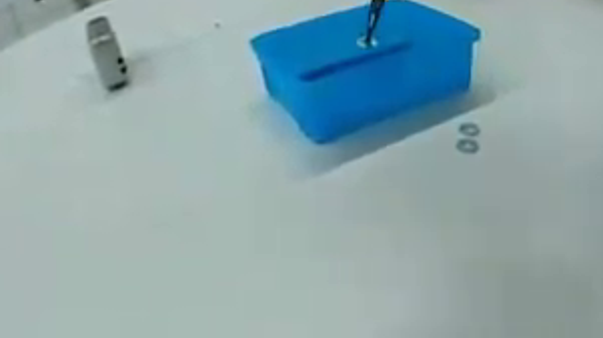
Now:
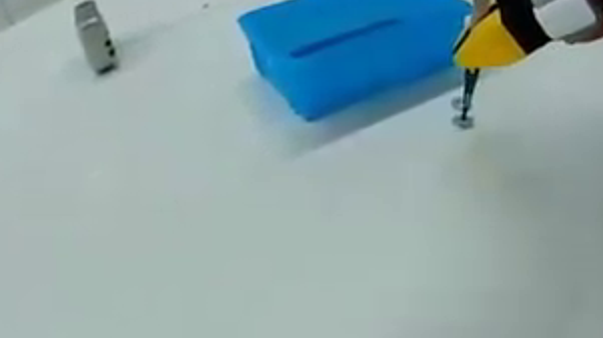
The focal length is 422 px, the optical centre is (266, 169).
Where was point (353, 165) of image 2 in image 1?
[361, 188]
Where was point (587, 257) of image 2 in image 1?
[590, 280]
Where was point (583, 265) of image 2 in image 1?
[586, 288]
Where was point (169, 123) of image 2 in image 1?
[179, 142]
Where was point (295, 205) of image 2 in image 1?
[304, 227]
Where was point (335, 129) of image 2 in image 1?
[345, 152]
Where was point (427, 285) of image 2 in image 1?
[432, 307]
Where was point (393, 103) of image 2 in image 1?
[402, 127]
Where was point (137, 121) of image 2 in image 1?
[148, 139]
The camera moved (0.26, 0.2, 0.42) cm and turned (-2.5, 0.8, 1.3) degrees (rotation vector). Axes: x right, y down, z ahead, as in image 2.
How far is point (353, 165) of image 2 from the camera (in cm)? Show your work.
Match in image 1: (361, 188)
Lens distortion: small
With the camera's turn undone = (361, 188) rotated by (2.5, -0.8, -1.3) degrees = (355, 167)
Parallax in x = 355 - 353 = 2 px, too small to triangulate
Estimated depth ≈ 26.6 cm
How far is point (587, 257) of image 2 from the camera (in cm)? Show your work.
Match in image 1: (590, 280)
Lens distortion: too large to triangulate
Estimated depth ≈ 17.4 cm
